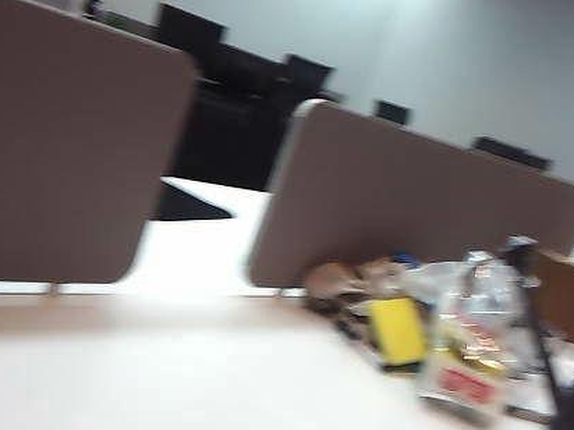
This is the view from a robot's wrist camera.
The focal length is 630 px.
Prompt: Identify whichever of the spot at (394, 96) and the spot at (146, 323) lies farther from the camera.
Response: the spot at (394, 96)

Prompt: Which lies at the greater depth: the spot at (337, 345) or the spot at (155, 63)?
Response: the spot at (337, 345)

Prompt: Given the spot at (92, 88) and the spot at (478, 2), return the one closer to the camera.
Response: the spot at (92, 88)

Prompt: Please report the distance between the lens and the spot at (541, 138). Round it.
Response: 337 cm

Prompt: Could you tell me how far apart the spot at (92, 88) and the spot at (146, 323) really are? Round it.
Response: 31 cm

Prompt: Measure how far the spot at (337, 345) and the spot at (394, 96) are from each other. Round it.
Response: 357 cm

